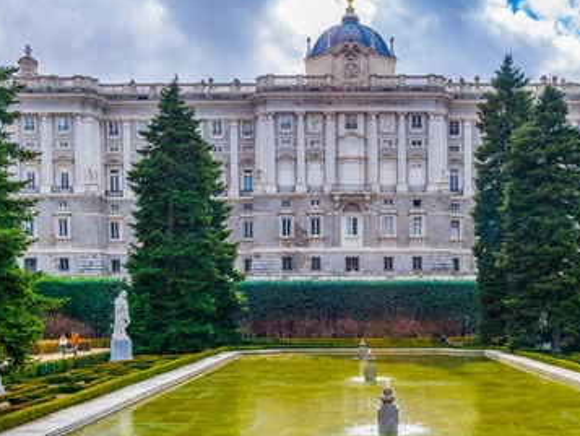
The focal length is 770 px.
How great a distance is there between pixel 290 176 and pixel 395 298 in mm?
26016

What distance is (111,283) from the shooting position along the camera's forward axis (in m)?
42.7

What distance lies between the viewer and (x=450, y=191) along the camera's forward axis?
66151 millimetres

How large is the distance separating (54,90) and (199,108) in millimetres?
12043

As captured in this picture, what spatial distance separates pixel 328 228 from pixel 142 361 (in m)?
38.4

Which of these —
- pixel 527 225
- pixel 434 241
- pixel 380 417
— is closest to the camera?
pixel 380 417

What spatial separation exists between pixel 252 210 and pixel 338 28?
20.5 metres

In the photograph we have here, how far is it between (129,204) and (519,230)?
44.0 meters

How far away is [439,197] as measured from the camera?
64768 mm

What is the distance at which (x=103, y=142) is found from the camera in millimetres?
70189

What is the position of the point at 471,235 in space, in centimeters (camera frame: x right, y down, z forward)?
(1551, 145, 6488)

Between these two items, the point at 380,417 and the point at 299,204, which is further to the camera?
the point at 299,204

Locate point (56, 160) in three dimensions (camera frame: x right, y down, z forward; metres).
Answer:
(-19.91, -4.95, 68.46)

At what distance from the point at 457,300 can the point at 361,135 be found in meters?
27.0

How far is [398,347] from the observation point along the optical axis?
36033mm

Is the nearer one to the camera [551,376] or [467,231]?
[551,376]

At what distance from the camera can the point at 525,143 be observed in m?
32.1

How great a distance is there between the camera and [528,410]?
16.9 meters

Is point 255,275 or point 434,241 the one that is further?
point 434,241

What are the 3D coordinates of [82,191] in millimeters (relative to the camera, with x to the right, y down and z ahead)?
(-17476, -2275, 67415)

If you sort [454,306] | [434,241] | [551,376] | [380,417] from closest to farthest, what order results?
[380,417] → [551,376] → [454,306] → [434,241]

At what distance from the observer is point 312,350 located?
117 feet

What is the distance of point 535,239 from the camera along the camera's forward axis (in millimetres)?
31070
